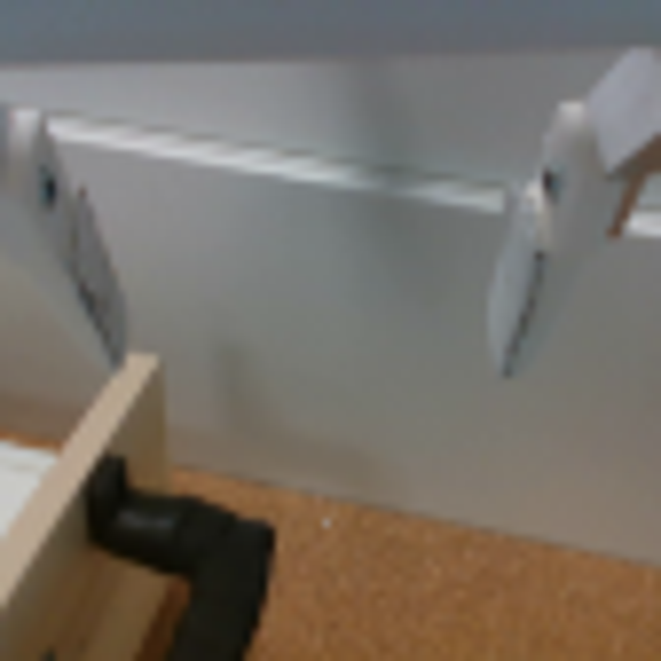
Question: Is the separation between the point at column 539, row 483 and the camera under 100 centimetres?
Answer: yes

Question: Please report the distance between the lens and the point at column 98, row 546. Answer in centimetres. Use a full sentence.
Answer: The estimated depth of the point at column 98, row 546 from the camera is 34.8 centimetres.

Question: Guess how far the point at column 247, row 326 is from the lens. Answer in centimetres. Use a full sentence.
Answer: The point at column 247, row 326 appears at a camera distance of 47.9 centimetres.

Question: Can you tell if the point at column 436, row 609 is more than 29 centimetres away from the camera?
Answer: yes

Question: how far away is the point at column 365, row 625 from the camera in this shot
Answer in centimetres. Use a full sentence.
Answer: From the viewpoint of this photo, the point at column 365, row 625 is 48.1 centimetres away.

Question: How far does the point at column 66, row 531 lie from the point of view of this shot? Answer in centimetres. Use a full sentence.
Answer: The point at column 66, row 531 appears at a camera distance of 32.4 centimetres.

